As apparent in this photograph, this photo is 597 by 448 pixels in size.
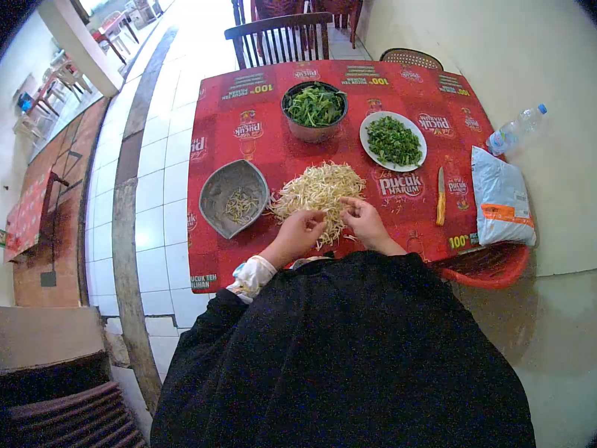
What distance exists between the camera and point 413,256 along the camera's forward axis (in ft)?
1.91

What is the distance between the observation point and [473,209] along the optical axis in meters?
0.60

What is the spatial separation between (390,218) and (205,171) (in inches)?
22.11

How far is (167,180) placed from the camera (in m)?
1.44

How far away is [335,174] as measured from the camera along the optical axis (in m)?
0.60

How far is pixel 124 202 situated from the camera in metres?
1.39

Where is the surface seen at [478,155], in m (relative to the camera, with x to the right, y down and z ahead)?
(0.596, -0.236, 0.566)

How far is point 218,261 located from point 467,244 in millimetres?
757

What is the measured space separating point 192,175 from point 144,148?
4.264ft

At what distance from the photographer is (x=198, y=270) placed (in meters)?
0.59

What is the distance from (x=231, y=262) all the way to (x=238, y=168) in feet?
0.86

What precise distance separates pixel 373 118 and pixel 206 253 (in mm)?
650

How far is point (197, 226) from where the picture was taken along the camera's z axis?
0.62 metres

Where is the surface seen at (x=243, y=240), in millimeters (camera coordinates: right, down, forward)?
(-147, 44, 606)

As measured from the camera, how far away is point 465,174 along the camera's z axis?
2.070 feet

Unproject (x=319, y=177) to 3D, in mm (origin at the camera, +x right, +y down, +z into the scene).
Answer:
(56, -124, 600)

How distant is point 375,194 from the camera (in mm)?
623

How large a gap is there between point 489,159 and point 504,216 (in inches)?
7.74
